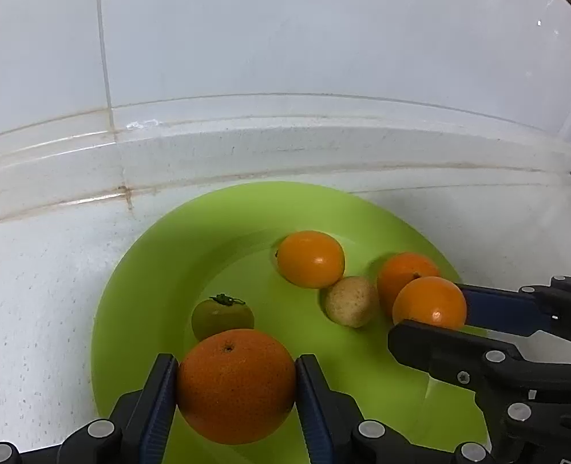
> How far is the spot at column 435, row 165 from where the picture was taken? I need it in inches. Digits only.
13.3
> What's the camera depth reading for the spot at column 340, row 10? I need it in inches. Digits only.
8.0
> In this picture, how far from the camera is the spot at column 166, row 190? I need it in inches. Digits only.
9.5
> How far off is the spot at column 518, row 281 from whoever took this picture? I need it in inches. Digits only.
10.1
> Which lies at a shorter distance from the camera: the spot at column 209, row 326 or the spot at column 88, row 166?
spot at column 209, row 326
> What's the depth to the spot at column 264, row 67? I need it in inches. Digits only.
8.7
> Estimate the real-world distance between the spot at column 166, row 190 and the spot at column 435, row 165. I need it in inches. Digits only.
10.4
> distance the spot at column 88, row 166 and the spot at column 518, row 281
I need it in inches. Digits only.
13.7
